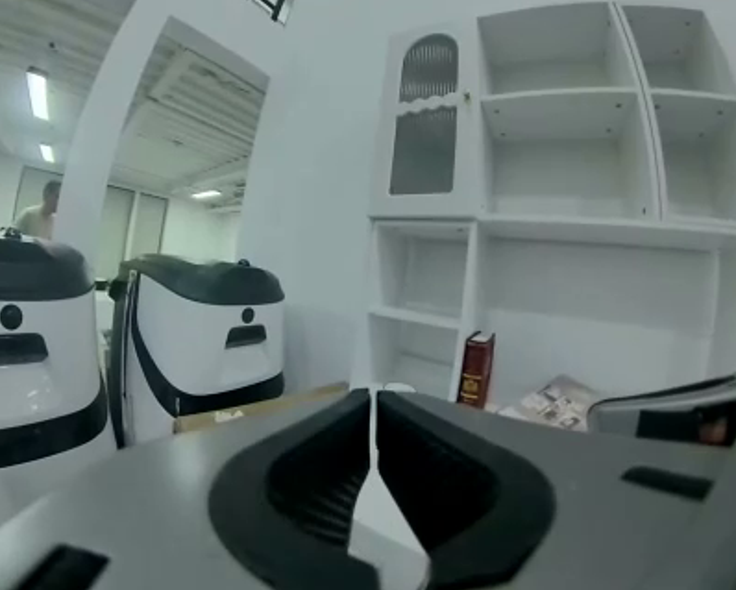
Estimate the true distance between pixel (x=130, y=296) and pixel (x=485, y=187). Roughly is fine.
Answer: About 1225 mm, straight-line.
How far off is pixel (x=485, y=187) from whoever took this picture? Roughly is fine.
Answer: 671 mm from the camera.
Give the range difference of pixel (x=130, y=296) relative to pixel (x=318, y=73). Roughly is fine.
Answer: Approximately -471 mm.
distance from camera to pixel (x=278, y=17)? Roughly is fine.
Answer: I'd estimate 1649 mm.
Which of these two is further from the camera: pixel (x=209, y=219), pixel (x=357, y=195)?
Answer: Pixel (x=209, y=219) lies farther out.
